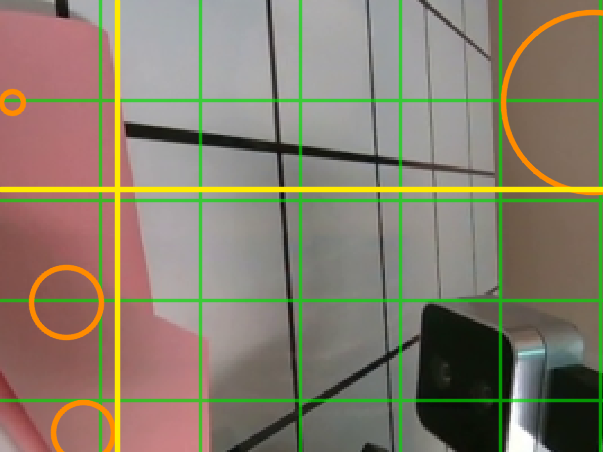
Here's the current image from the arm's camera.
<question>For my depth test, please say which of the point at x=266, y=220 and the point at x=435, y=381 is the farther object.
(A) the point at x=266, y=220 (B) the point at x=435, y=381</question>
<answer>A</answer>
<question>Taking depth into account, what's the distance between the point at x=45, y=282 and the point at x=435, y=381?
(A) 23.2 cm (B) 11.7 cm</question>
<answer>B</answer>
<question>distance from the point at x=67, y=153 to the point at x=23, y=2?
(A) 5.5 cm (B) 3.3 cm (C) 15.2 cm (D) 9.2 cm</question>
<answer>B</answer>
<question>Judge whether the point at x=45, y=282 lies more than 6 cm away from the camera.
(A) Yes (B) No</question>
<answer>A</answer>
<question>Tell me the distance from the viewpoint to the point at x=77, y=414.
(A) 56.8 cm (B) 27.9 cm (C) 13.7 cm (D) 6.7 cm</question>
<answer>C</answer>
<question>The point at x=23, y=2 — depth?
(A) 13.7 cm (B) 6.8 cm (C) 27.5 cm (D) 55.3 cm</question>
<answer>A</answer>
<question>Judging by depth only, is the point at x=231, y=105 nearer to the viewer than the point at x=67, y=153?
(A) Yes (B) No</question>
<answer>B</answer>
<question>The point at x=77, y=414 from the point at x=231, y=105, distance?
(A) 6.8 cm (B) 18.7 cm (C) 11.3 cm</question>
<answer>C</answer>
